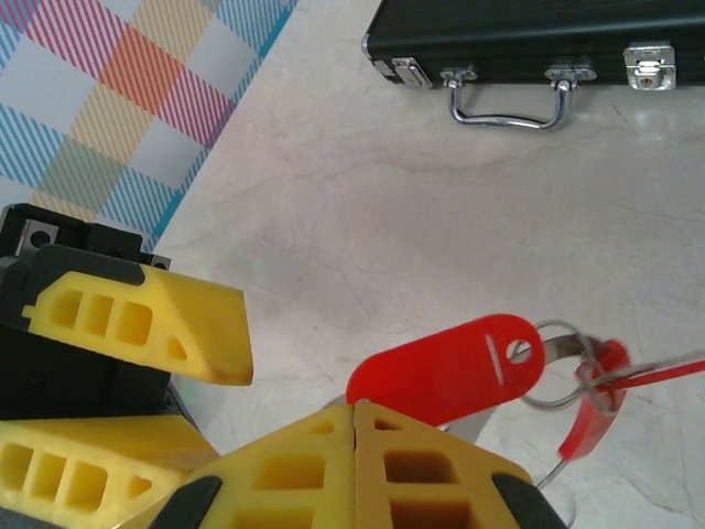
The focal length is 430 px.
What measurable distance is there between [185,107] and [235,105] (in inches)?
3.29

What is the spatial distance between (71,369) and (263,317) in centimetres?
32.4

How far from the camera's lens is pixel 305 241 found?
1.535ft

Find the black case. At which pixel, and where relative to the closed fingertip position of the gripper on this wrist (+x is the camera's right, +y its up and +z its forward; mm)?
(529, 28), offset (126, 202, 208)

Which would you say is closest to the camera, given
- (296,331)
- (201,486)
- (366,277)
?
(201,486)

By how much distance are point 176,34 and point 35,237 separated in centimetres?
58.7

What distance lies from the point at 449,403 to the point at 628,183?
257 mm

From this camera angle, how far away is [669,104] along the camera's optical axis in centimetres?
29.0

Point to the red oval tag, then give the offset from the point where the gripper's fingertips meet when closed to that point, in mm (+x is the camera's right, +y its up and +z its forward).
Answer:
(452, 369), offset (27, 7, 23)

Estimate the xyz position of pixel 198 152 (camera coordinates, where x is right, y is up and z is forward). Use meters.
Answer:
(-0.246, 0.188, 0.716)

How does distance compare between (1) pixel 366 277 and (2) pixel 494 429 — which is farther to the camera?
(1) pixel 366 277

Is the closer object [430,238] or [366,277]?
[430,238]

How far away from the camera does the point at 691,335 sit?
0.802ft

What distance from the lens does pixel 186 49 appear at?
63.9 cm

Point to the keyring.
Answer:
(556, 366)

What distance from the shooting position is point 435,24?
35.7 cm

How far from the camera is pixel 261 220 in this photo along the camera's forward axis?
528 millimetres

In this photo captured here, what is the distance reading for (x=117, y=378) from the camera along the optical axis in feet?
0.522

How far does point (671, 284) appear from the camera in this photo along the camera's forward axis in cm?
25.7

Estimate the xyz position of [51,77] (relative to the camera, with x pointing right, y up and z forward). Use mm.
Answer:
(-384, 244, 556)

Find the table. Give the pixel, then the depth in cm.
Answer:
[441,220], 37.1 cm
